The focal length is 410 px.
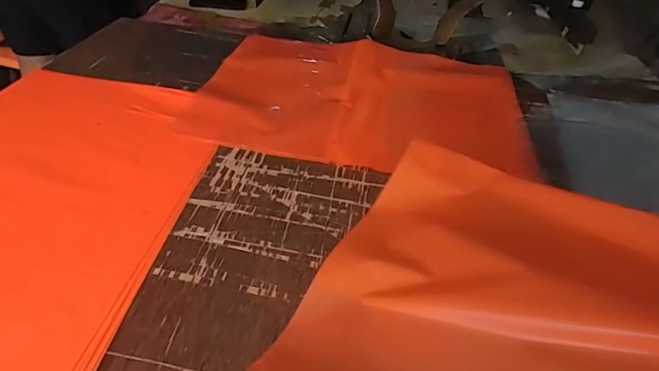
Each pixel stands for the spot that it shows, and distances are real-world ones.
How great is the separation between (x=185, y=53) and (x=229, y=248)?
48.9cm

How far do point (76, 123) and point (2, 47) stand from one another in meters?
1.44

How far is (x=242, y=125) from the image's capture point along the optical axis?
0.61m

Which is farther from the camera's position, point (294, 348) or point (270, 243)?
point (270, 243)

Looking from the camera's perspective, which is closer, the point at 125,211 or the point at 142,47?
the point at 125,211

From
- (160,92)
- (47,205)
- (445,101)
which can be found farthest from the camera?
(445,101)

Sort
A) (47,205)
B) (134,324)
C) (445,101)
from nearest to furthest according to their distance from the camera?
(134,324), (47,205), (445,101)

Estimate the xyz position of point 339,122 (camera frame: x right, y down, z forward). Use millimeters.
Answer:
(15, -97, 620)

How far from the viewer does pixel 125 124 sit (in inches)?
22.07

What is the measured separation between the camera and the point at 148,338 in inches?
13.85

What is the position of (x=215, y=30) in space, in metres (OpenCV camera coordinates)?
(-0.244, -0.331, 0.869)

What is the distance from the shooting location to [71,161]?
1.645ft

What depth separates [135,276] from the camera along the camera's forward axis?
395 millimetres

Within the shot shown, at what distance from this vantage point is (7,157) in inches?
19.23

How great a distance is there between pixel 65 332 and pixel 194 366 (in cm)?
11.8

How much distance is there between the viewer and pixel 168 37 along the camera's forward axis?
31.22 inches

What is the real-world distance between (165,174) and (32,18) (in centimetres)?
136.9

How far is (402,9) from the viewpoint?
3.333 ft

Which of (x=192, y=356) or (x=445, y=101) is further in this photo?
(x=445, y=101)

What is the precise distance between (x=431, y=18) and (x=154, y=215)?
2.786 feet

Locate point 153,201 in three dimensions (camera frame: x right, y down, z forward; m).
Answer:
(-0.203, 0.018, 0.469)

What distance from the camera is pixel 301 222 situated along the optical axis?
46.6cm

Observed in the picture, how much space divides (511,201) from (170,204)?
14.83 inches
